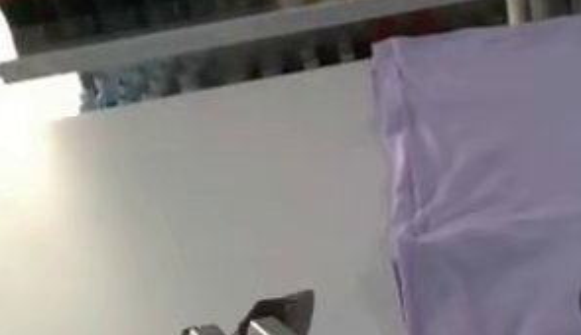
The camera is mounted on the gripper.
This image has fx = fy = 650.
Work out how far the shelves at <235, 28> is from the camera's viewpoint.
(A) 1773mm
(B) 398mm
(C) 1077mm
(D) 654mm

C

Can you tell how far the spot at <440, 253> is from the camera?
(A) 319mm
(B) 166mm

A

What depth would a depth sensor at the camera report for the spot at <497, 217>?
(A) 82mm
(B) 336mm
(C) 210mm
(D) 131mm

B

Calculate the distance from the shelves at <235, 28> to the spot at <440, 253>.
(A) 1374mm
(B) 820mm
(C) 2302mm

B

